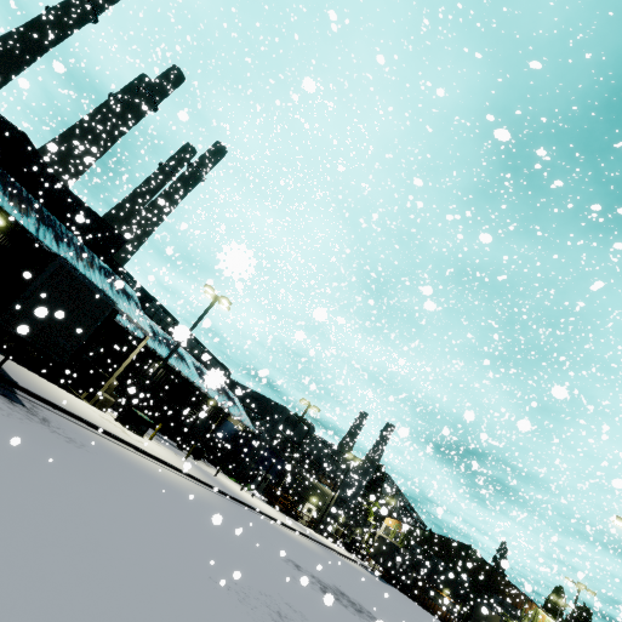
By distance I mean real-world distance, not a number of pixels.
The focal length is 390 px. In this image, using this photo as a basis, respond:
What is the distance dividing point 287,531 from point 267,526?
6.27 m

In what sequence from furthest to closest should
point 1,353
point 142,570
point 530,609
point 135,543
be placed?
point 530,609 → point 1,353 → point 135,543 → point 142,570

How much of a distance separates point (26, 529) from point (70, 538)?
87 cm

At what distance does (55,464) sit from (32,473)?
5.11ft

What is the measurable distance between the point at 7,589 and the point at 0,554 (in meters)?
0.74

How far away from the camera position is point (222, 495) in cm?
2411

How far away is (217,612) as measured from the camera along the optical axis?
24.4 ft

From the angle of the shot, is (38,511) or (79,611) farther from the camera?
(38,511)

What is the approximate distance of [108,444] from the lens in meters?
16.3

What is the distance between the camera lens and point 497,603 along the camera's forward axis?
167ft

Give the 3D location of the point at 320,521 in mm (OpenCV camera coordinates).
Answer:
(1164, 25375, 45555)

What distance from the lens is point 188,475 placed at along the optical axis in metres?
21.8

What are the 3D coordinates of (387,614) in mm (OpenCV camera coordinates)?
(4549, 18118, 22508)

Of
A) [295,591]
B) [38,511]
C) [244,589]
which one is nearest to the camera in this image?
[38,511]

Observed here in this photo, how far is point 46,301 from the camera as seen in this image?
13.0 m

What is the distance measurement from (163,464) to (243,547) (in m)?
7.75

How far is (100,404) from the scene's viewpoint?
24.8m

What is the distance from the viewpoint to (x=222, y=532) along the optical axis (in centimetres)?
1445

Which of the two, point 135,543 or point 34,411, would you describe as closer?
point 135,543

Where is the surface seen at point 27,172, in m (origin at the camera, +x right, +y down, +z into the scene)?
(-17.69, -8.52, 24.46)

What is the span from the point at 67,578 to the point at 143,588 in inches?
63.5

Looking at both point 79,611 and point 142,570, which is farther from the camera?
point 142,570

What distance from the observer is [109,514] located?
342 inches
